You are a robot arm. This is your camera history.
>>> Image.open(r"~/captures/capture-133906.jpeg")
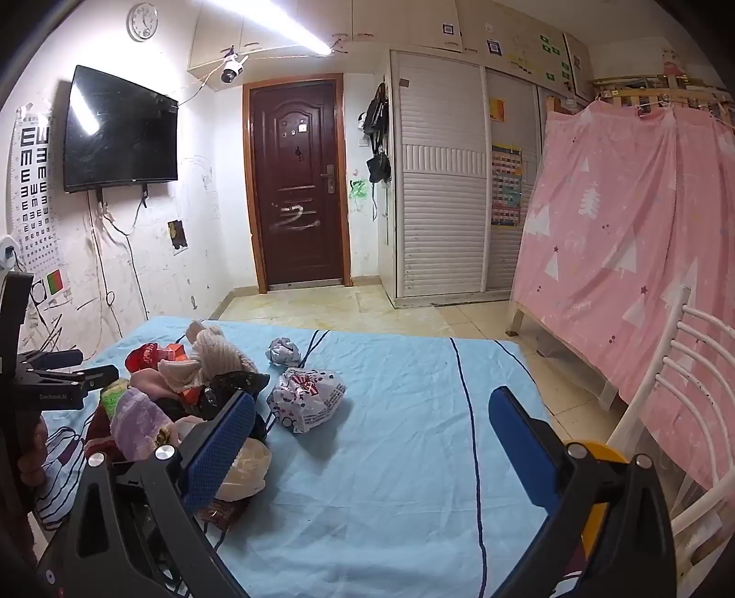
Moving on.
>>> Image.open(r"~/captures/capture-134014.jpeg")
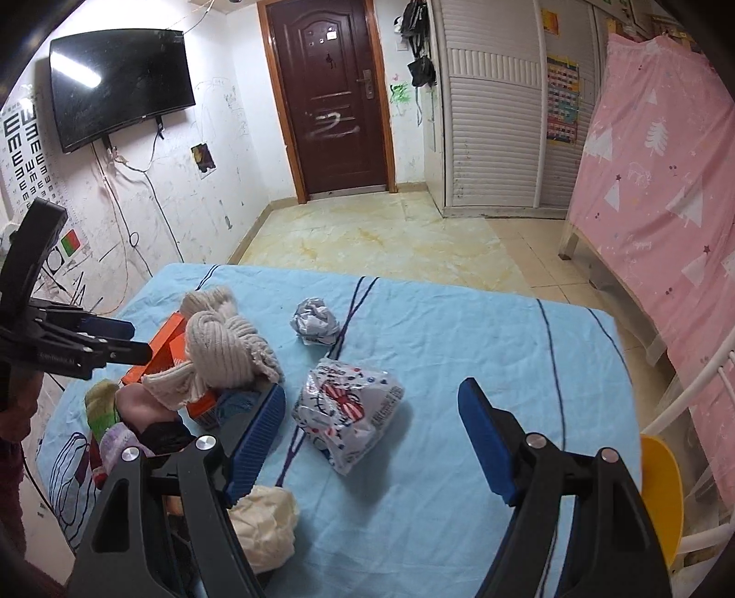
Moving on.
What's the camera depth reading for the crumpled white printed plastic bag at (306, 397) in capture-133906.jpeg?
Maybe 0.201 m.
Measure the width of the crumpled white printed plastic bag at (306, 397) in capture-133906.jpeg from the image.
Maybe 0.051 m.
